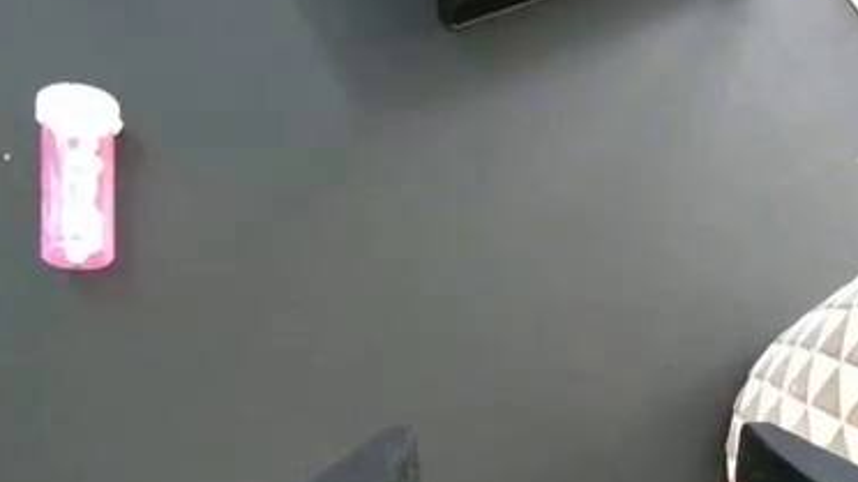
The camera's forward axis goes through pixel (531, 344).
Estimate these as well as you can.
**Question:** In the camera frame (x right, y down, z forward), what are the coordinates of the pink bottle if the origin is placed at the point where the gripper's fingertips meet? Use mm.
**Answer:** (-173, -101, 161)

